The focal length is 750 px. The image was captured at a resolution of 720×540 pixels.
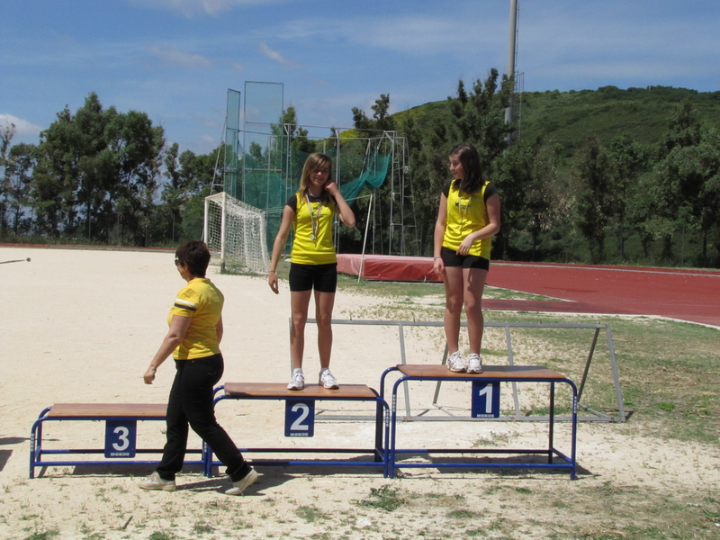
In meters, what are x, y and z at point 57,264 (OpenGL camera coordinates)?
(-10.47, 0.20, -25.89)

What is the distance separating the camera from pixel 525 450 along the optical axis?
531cm

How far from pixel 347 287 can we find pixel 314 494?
15.4 meters

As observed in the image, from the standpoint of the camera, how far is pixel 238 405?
670 cm

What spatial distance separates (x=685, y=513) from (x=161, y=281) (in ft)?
56.7

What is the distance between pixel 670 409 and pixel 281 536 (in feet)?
15.2

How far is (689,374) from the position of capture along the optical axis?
8.63 m

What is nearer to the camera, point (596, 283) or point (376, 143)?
point (596, 283)

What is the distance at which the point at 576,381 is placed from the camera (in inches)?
316

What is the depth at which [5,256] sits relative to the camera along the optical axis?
29781 millimetres

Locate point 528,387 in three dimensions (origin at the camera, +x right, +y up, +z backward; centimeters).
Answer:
(177, -123, -785)

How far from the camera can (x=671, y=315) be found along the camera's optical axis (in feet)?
51.7

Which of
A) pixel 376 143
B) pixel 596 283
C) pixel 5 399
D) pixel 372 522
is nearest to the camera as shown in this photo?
pixel 372 522

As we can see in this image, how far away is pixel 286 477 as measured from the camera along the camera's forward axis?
472 centimetres

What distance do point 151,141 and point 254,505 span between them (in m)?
50.9

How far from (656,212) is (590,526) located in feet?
130

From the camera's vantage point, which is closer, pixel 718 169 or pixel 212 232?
pixel 212 232

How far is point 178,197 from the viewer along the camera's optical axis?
53.8 m

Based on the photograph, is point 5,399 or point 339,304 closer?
point 5,399

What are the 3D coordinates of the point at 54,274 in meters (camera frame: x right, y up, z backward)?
(-8.49, -0.11, -20.81)

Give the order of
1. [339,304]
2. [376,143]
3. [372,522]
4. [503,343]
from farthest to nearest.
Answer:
[376,143]
[339,304]
[503,343]
[372,522]

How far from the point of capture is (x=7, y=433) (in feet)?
17.9

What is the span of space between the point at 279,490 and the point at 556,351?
20.7ft
